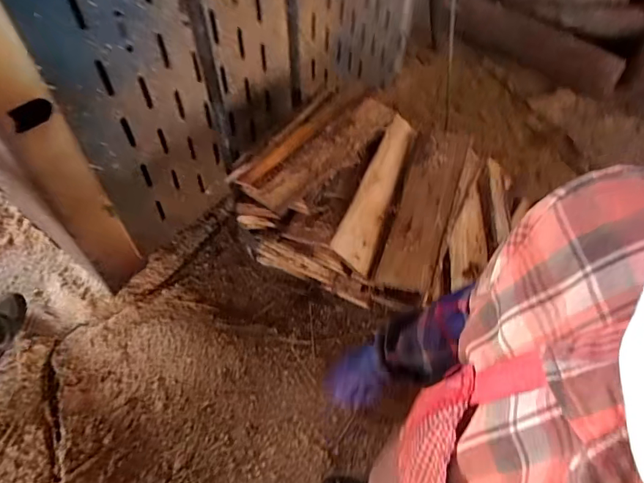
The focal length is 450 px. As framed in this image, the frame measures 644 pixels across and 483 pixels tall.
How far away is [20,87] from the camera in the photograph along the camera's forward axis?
102.5cm

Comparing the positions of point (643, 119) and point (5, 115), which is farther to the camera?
point (643, 119)

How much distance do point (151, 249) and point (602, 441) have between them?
166.0cm

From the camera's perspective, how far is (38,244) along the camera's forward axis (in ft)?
5.83

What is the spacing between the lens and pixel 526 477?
21.5 centimetres

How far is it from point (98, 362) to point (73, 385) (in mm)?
89

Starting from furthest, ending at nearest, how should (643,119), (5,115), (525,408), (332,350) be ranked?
(643,119), (332,350), (5,115), (525,408)

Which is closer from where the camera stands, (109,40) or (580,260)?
(580,260)

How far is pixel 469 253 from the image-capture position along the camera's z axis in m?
1.33

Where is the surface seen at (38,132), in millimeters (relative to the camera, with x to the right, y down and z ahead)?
(-657, -253, 1118)

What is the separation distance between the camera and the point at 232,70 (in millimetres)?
1458

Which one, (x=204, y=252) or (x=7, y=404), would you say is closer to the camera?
(x=7, y=404)

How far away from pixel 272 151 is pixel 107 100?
1.361 ft

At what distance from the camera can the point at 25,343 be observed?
1551mm

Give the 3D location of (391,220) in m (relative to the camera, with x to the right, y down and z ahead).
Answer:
(0.193, -0.058, 1.245)

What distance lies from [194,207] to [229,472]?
86.3cm

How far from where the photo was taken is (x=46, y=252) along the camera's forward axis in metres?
1.76

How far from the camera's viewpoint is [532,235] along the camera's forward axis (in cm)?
26.7

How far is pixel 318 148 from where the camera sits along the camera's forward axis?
1.30 meters

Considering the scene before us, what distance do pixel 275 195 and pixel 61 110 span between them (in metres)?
0.53

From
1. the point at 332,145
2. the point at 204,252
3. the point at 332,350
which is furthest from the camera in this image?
the point at 204,252

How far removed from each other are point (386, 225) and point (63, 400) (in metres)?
1.10

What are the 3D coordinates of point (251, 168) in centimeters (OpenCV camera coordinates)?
(-18.0, -19.0, 120.1)
